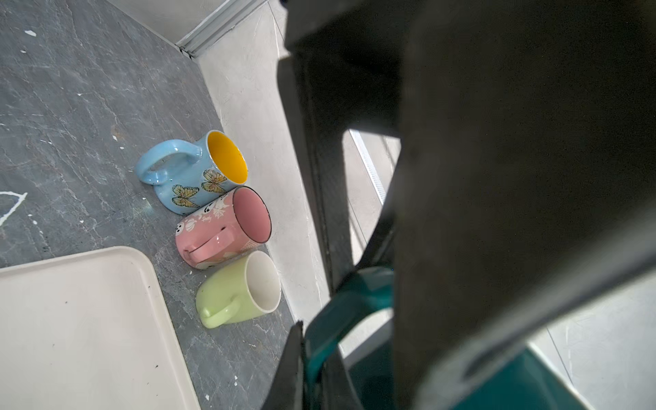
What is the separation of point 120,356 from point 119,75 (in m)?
0.376

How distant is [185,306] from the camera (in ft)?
1.041

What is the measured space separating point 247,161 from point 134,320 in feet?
1.377

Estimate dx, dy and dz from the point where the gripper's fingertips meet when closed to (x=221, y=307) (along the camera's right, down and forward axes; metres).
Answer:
(-0.123, 0.074, 0.206)

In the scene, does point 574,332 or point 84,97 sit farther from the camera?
point 574,332

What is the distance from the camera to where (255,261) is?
348 mm

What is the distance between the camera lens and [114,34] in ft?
1.262

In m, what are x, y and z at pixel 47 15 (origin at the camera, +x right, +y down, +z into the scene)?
(-0.347, -0.229, 0.297)

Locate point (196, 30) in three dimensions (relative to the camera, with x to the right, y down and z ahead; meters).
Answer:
(-0.306, -0.419, 0.590)

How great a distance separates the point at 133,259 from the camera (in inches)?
10.81

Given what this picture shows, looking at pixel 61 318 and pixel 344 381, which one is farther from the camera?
pixel 61 318

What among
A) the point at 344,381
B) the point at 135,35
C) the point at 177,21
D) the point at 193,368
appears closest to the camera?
the point at 344,381

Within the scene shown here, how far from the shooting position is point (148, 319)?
26.7 cm

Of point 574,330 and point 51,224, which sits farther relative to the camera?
point 574,330

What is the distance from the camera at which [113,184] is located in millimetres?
292

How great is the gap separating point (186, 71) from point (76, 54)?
9.61 inches

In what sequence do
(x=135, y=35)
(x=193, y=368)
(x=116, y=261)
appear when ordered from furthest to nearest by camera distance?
(x=135, y=35) → (x=193, y=368) → (x=116, y=261)

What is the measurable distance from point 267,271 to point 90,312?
0.649 ft

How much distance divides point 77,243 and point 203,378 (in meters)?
0.211

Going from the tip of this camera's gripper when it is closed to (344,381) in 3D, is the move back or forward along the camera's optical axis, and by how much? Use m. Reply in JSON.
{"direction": "back", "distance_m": 0.031}

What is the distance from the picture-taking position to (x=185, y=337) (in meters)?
0.300

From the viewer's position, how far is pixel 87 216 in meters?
0.254

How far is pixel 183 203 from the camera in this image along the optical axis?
1.107ft

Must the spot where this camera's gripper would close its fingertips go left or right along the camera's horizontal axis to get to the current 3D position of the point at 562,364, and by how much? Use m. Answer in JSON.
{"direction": "right", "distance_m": 0.472}

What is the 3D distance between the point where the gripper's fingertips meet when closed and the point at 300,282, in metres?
0.503

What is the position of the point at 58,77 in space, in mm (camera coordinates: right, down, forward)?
(-315, -147, 280)

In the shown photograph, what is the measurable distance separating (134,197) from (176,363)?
20.4 cm
